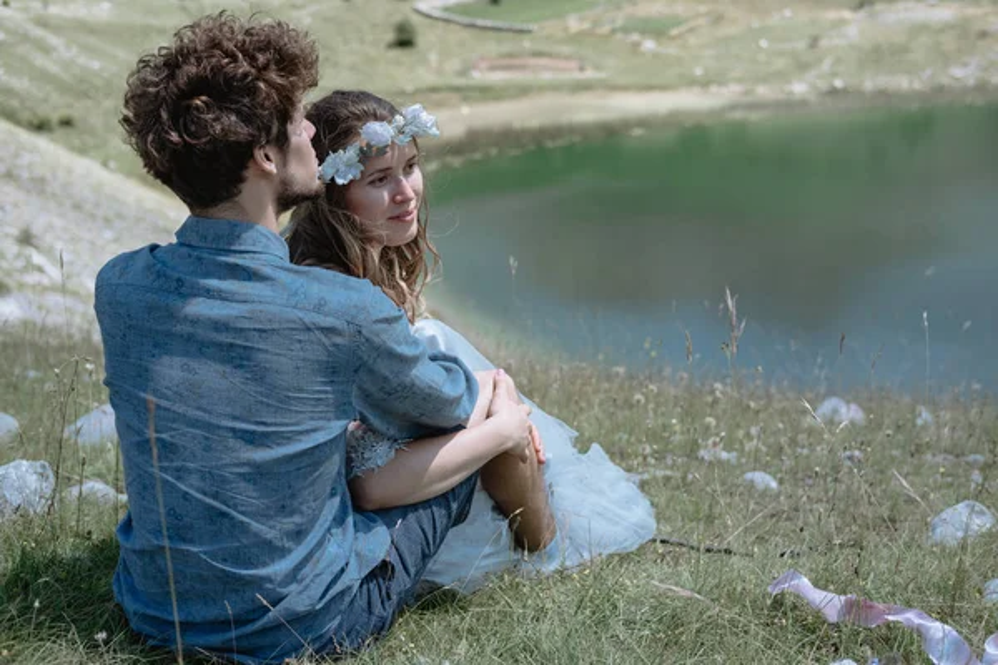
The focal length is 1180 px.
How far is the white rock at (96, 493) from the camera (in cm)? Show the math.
Edge pixels: (67, 489), (127, 498)
Physical size ~ 21.5 cm
Apparent size = sqrt((127 - 67)**2 + (498 - 489)**2) = 61 px
Depth = focal length * physical size / apparent size = 1180 * 21.5 / 61 = 415.9 cm
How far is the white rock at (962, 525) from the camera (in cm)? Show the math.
Edge pixels: (930, 538), (991, 512)
Physical size ~ 24.2 cm
Apparent size = sqrt((991 - 930)**2 + (538 - 512)**2) = 66 px
Depth = focal length * physical size / apparent size = 1180 * 24.2 / 66 = 432.7 cm
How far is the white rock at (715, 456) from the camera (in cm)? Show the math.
Edge pixels: (698, 453), (737, 456)
Physical size ~ 17.9 cm
Apparent size = sqrt((737 - 698)**2 + (456 - 453)**2) = 39 px
Depth = focal length * physical size / apparent size = 1180 * 17.9 / 39 = 541.6 cm
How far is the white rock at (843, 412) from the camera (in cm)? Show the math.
Edge pixels: (815, 410), (865, 415)
Physical size ~ 30.0 cm
Apparent size = sqrt((865 - 815)**2 + (415 - 410)**2) = 50 px
Depth = focal length * physical size / apparent size = 1180 * 30.0 / 50 = 708.0 cm
